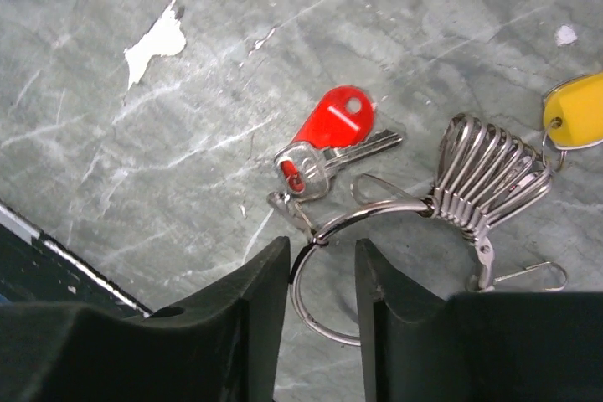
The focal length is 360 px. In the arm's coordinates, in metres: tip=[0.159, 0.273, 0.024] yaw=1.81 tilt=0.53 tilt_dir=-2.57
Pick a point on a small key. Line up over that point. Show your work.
Small key: at (307, 165)
Where the gripper would land: (329, 233)
Offset right in the picture ≈ -0.009 m
Offset up in the picture ≈ 0.030 m
Picture right, in the arm's axes = (cos(yaw), sin(yaw)) = (cos(1.81), sin(1.81)) = (-0.237, 0.972)
Picture up, in the arm's axes = (-sin(yaw), cos(yaw)) = (-0.972, -0.237)
Move = offset right * picture right + offset up * picture up = -0.009 * (-0.237, 0.972) + 0.030 * (-0.972, -0.237) = (-0.027, -0.016) m
New position = tip + move = (0.159, 0.273) + (-0.027, -0.016) = (0.132, 0.257) m
Distance to move = sqrt((-0.027)^2 + (-0.016)^2) = 0.031 m
Lined up before the move (within 0.02 m)? 0.031 >= 0.02, so no
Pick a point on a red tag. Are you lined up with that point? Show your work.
Red tag: at (337, 127)
Where the gripper would land: (329, 233)
Offset right in the picture ≈ 0.003 m
Offset up in the picture ≈ 0.047 m
Picture right, in the arm's axes = (cos(yaw), sin(yaw)) = (cos(1.81), sin(1.81)) = (-0.237, 0.972)
Picture up, in the arm's axes = (-sin(yaw), cos(yaw)) = (-0.972, -0.237)
Move = offset right * picture right + offset up * picture up = 0.003 * (-0.237, 0.972) + 0.047 * (-0.972, -0.237) = (-0.046, -0.008) m
New position = tip + move = (0.159, 0.273) + (-0.046, -0.008) = (0.113, 0.265) m
Distance to move = sqrt((-0.046)^2 + (-0.008)^2) = 0.047 m
Lined up (within 0.02 m)? 0.047 >= 0.02, so no
